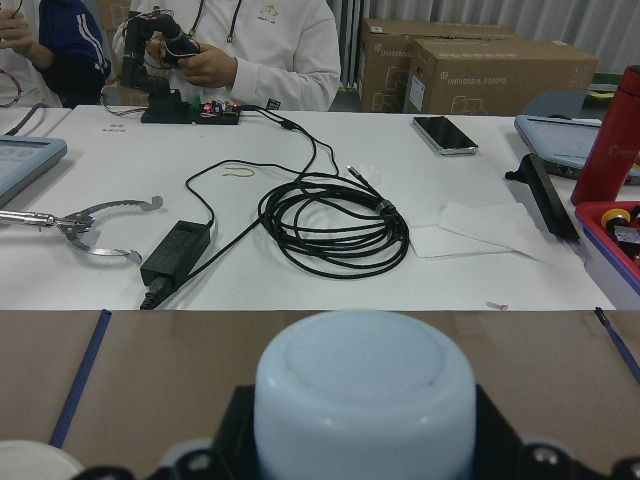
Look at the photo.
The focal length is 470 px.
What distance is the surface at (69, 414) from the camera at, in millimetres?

About 356 mm

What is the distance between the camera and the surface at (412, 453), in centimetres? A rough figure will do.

About 10 cm

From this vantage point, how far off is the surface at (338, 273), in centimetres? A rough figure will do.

About 61 cm

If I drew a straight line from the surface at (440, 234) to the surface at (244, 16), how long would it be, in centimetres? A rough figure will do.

About 83 cm

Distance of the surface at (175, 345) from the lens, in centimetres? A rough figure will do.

About 41 cm

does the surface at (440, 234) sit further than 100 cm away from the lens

No

